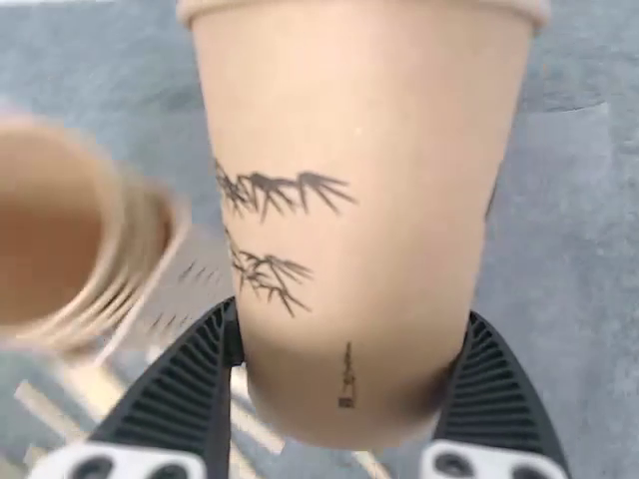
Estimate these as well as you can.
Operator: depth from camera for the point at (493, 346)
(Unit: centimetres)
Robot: 10.9 cm
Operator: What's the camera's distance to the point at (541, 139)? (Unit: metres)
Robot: 0.332 m
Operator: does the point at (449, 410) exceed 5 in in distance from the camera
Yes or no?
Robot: no
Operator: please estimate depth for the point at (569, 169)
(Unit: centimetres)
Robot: 32.6 cm
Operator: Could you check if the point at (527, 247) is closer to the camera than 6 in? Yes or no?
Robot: no
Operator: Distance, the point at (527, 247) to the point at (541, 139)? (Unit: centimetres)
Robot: 8.3 cm
